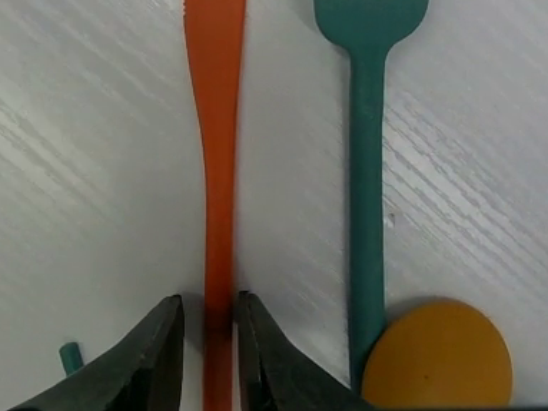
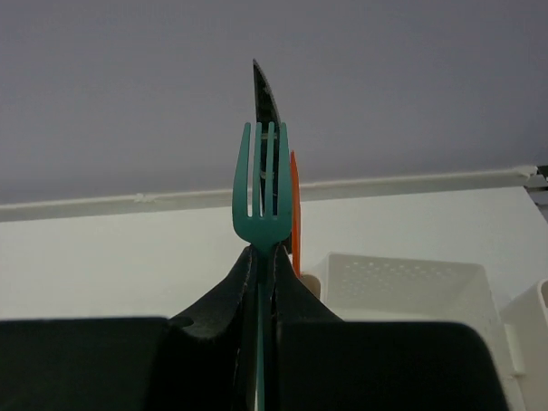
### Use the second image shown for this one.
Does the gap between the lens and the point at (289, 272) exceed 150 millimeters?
no

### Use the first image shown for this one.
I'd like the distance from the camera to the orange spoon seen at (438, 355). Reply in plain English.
About 144 millimeters.

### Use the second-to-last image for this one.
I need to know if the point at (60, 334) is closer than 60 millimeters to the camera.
no

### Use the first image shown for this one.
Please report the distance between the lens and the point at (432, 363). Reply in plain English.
144 millimeters, roughly.

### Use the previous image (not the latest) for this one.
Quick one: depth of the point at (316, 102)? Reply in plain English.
132 millimeters.

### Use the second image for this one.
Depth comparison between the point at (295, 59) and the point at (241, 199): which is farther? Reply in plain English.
The point at (295, 59) is deeper.

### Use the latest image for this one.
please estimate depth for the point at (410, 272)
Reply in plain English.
Around 287 millimeters.

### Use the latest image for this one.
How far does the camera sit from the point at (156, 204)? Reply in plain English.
It's roughly 464 millimeters from the lens.

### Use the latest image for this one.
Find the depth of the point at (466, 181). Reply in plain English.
It's about 459 millimeters away.

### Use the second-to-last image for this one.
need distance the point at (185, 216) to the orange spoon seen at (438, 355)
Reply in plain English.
73 millimeters or so.

